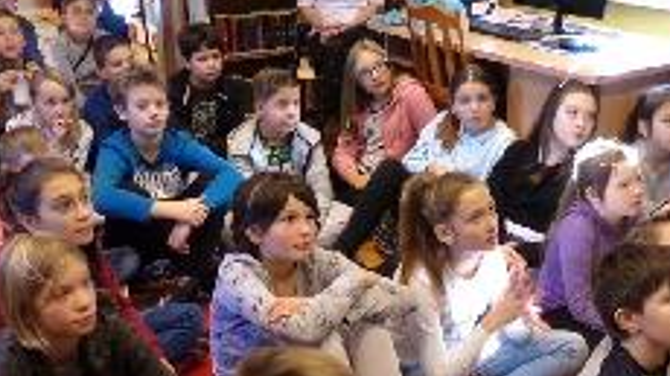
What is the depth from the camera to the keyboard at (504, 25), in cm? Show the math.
Edge pixels: (469, 26), (547, 27)
True size parallel to the image plane: about 35.6 cm
Size in pixels = sqrt((547 - 469)^2 + (27 - 26)^2) = 78 px
Focal length: about 1000 px
Distance = focal length * true size / size in pixels = 1000 * 35.6 / 78 = 456.4 cm
